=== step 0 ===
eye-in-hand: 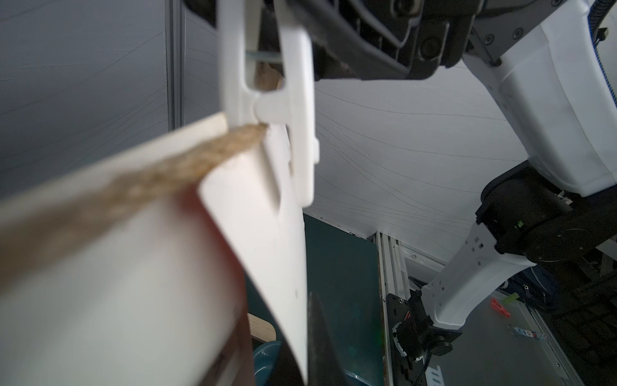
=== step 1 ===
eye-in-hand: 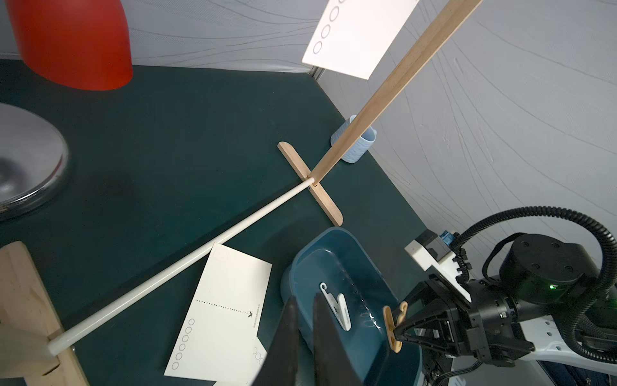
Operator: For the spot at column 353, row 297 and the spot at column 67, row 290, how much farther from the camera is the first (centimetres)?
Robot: 17.3 cm
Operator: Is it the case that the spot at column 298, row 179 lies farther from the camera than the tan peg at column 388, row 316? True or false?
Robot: true
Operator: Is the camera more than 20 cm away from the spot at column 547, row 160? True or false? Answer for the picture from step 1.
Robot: true
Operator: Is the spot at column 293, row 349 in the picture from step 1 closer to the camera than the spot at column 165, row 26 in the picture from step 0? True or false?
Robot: true
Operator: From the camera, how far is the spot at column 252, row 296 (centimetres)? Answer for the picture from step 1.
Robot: 32.1 cm
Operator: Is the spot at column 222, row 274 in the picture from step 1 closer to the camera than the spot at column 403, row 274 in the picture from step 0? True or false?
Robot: true
